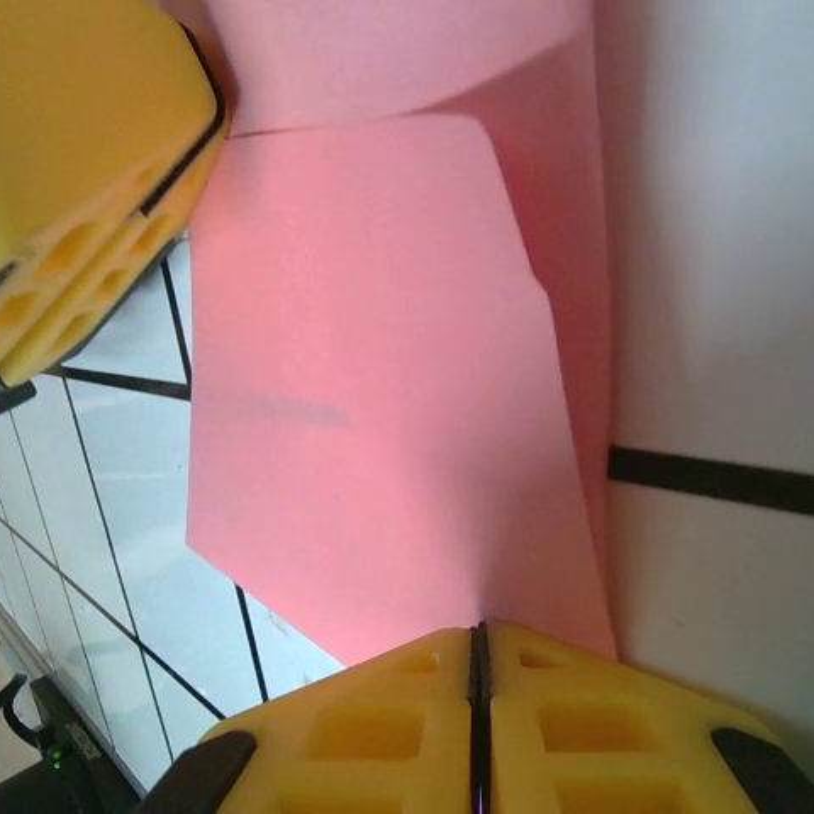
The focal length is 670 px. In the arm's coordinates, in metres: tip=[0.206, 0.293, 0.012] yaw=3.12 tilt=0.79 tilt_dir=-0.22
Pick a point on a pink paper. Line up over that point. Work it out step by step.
Pink paper: at (387, 484)
Going straight down, the gripper lands at: (496, 651)
Error right in the image ≈ -0.019 m
Error up in the image ≈ 0.021 m
Image right, in the arm's axes = (cos(yaw), sin(yaw)) = (cos(3.12), sin(3.12)) = (-1.000, 0.022)
Image up, in the arm's axes = (-sin(yaw), cos(yaw)) = (-0.022, -1.000)
Move = error right × image right + error up × image up = -0.019 × (-1.000, 0.022) + 0.021 × (-0.022, -1.000) = (0.019, -0.021) m
Goal = tip + move = (0.206, 0.293) + (0.019, -0.021) = (0.225, 0.272) m
Length of the move = √(0.019² + (-0.021)²) = 0.028 m
Lined up before moving (within 0.02 m)? 0.028 ≥ 0.02, so no
